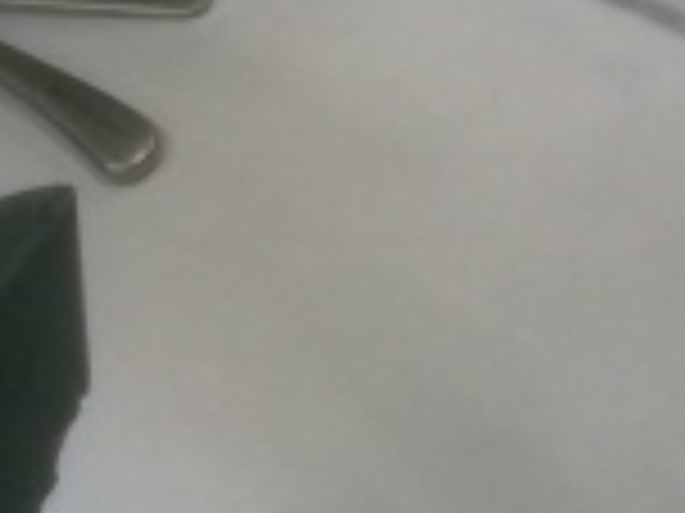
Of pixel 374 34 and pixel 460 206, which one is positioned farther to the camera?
pixel 374 34

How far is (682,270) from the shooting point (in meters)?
0.206

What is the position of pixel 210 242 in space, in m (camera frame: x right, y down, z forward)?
(-0.031, -0.003, 0.230)

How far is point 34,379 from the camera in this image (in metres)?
0.087

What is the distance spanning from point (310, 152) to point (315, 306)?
45mm

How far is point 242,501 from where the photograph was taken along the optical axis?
19.2cm

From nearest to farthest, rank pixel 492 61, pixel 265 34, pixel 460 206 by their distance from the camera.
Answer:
pixel 460 206
pixel 492 61
pixel 265 34

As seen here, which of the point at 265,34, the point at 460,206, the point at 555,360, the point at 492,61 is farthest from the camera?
the point at 265,34

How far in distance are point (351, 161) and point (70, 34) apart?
4.07 inches

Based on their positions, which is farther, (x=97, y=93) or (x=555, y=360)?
(x=97, y=93)

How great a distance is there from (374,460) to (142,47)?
14.3cm

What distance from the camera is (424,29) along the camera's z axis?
0.858 ft

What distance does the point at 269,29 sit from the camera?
272 millimetres

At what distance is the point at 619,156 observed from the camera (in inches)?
8.90

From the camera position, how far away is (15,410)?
0.276 feet

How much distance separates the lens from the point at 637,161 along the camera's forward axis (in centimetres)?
22.4

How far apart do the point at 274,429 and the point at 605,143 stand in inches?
3.97

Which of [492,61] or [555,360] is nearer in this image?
[555,360]

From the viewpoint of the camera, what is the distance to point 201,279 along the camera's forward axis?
0.735ft

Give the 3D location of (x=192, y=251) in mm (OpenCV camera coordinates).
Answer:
(-35, -1, 229)

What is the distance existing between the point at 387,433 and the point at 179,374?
4.7cm

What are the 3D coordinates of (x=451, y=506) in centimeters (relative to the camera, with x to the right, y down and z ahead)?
(2.0, 4.5, 18.5)
